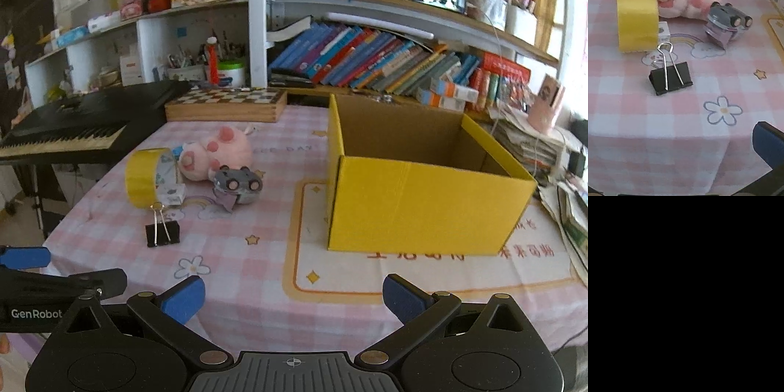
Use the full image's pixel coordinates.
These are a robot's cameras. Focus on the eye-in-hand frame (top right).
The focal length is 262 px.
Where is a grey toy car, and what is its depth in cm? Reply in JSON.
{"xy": [726, 24], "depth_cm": 30.6}
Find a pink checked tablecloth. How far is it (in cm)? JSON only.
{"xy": [593, 81], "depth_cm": 28.4}
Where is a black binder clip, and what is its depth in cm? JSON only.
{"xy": [670, 74], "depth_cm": 27.8}
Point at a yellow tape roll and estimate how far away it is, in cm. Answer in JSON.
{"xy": [637, 16], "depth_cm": 26.7}
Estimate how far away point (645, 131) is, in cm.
24.1
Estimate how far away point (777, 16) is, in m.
0.407
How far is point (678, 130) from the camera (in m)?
0.244
